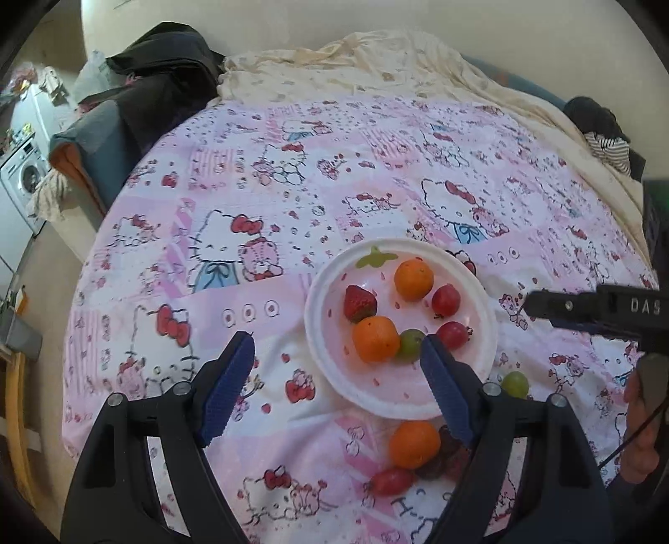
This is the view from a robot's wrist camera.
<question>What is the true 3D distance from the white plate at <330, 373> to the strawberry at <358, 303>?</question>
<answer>2.8 inches.</answer>
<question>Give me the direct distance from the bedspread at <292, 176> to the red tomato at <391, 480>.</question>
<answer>15.9 inches.</answer>
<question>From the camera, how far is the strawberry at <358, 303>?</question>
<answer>9.4 inches.</answer>
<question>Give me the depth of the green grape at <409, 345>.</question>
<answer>8.6 inches.</answer>
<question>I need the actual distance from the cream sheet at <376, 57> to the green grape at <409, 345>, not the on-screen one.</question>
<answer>51.3 inches.</answer>
